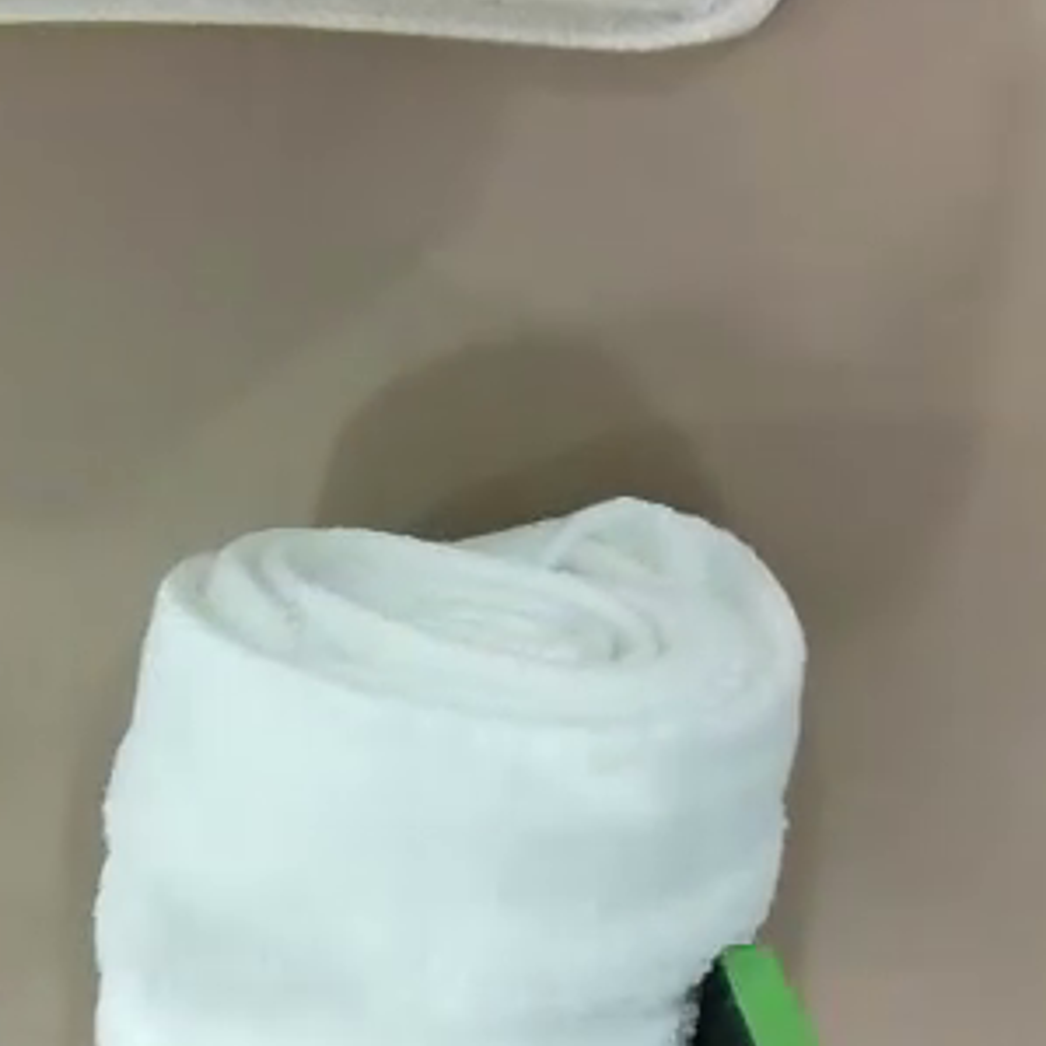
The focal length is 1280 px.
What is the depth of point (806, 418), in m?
0.171
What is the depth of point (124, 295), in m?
0.199
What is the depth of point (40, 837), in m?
0.235
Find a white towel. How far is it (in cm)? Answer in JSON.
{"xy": [446, 802], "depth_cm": 12.5}
